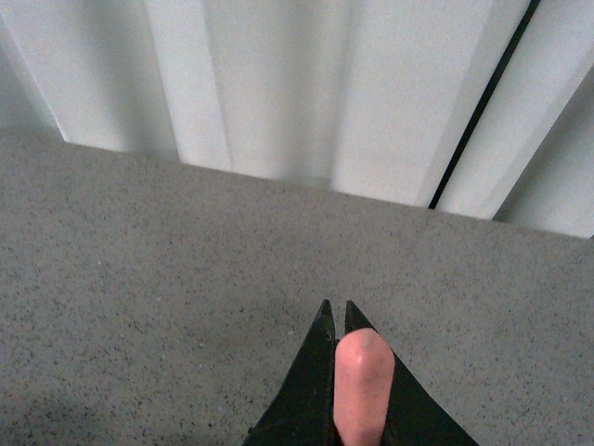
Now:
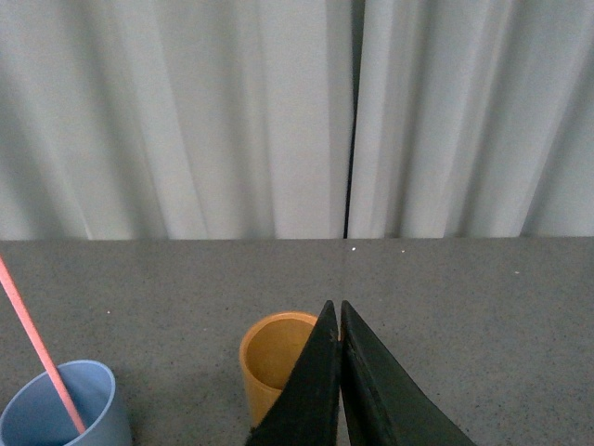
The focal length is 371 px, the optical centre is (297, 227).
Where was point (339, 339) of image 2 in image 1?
on the gripper
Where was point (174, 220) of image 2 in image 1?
[184, 138]
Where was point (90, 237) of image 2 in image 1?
[65, 139]
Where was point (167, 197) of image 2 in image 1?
[175, 102]
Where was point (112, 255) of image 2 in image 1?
[91, 178]
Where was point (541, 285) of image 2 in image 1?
out of view
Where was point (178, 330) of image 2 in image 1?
[160, 339]
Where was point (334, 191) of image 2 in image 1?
[445, 141]
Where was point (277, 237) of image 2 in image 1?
[335, 188]
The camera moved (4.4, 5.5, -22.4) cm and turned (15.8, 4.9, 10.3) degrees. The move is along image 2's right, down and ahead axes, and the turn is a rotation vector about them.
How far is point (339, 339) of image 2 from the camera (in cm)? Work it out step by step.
Same point in image 1: it moves with the camera, so can't triangulate
Depth ~ 8.3 cm
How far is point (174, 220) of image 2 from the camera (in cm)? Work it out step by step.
Same point in image 1: (184, 138)
Lens distortion: small
With the camera's turn undone = (184, 138) rotated by (-15.8, -4.9, -10.3) degrees = (146, 265)
Parallax in y = 265 - 220 = 45 px
Pixels from centre = 265 - 227 = 38 px
Depth = (focal length * move down - pixels from centre * move ahead) / parallax = (371 * 5.5 - 38 * (-22.4)) / 45 = (2040.5 - (-851.2)) / 45 = 2891.7 / 45 = 64.3 cm
